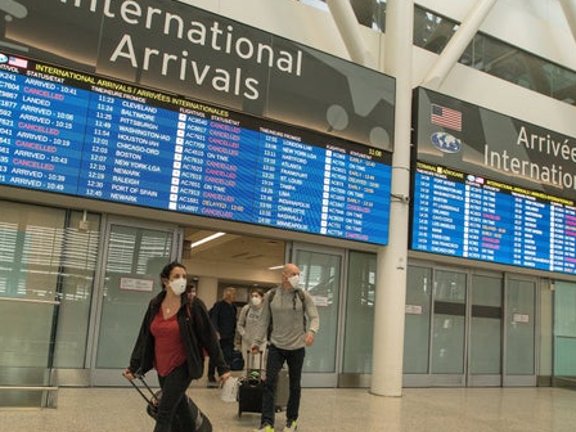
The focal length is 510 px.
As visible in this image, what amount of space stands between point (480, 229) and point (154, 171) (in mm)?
5665

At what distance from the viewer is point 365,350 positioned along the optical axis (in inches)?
347

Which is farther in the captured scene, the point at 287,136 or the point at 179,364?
the point at 287,136

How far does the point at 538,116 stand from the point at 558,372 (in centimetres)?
521

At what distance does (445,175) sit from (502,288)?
3.28 meters

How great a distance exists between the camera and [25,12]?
566cm

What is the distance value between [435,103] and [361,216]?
2.49 metres

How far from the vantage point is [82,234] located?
6629mm

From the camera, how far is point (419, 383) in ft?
30.5

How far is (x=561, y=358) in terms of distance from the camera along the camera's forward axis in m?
10.8

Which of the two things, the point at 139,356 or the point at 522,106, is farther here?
the point at 522,106

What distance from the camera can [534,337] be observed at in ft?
36.1

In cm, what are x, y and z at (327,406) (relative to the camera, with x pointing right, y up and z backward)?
(47, -238, -645)

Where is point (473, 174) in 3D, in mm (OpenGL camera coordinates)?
(3101, 697, -9127)

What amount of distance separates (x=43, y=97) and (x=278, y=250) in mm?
11200

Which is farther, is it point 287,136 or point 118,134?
point 287,136

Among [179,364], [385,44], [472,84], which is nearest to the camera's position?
[179,364]

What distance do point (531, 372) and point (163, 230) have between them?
26.5 ft

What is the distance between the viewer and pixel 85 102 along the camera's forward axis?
5895 mm

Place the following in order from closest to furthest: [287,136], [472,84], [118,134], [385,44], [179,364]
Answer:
1. [179,364]
2. [118,134]
3. [287,136]
4. [385,44]
5. [472,84]

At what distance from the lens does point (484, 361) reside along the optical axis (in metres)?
10.2

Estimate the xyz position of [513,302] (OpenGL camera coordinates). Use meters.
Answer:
(4.45, -1.74, -10.80)

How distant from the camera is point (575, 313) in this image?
38.7ft
